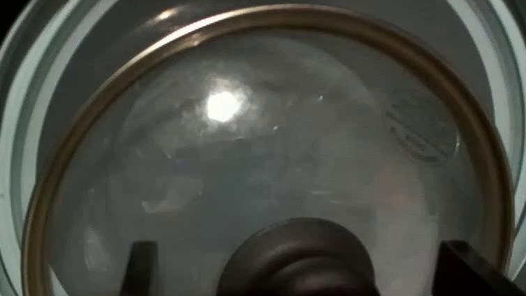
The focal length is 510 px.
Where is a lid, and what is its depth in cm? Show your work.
Position in the image: (243, 132)
Endpoints: (55, 149), (512, 206)
Size in the image = √((512 − 55)² + (206 − 149)²) = 461 px
Actual size ≈ 17.1 cm
Depth = focal length × actual size / size in the image = 510 × 17.1 / 461 = 18.9 cm
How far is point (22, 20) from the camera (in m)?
0.157
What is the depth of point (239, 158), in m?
0.180
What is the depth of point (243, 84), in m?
0.177
